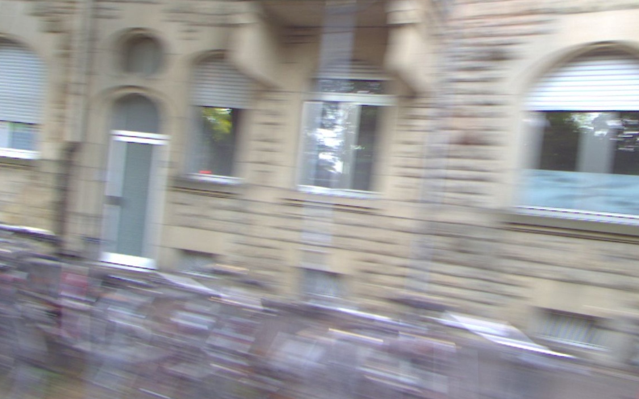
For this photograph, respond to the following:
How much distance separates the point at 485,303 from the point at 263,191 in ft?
12.6

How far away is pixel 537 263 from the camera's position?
21.5 ft

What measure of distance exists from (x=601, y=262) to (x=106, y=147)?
8280mm

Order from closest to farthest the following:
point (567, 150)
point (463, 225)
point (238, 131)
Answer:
point (463, 225)
point (567, 150)
point (238, 131)

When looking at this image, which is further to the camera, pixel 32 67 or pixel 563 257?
pixel 32 67

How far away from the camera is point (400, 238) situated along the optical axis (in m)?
7.85

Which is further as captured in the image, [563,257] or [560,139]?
[560,139]

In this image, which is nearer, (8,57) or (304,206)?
(304,206)

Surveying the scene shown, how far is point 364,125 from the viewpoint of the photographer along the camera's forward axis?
9137 mm

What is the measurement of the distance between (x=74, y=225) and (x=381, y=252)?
18.1ft

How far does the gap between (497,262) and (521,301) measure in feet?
1.81

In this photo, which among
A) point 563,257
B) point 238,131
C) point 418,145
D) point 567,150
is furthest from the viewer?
point 238,131

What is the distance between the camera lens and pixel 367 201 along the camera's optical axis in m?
8.05

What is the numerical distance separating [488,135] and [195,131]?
5112 mm

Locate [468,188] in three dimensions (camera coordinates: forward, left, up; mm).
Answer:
(7205, -1960, 152)

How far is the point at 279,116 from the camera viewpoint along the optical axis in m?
8.95

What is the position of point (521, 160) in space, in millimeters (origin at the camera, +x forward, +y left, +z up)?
(7009, -2603, 492)

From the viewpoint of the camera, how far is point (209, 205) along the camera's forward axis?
9.36 m

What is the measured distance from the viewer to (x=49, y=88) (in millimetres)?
10643

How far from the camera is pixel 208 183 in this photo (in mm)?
9710

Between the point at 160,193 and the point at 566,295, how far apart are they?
663cm

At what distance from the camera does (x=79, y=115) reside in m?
10.3

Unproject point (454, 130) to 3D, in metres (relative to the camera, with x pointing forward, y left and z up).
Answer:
(7.43, -1.82, 0.90)
